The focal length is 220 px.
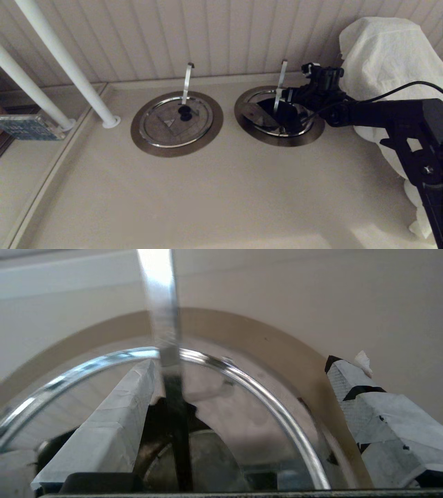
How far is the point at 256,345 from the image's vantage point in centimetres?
15.6

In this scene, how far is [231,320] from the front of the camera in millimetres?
171

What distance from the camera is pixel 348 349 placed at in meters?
0.15

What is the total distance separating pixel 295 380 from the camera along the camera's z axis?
0.14 meters

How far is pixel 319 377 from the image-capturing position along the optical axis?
0.460 ft

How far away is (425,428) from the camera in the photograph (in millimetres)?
71

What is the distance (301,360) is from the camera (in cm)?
14.7

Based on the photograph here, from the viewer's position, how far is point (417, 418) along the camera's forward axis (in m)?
0.07
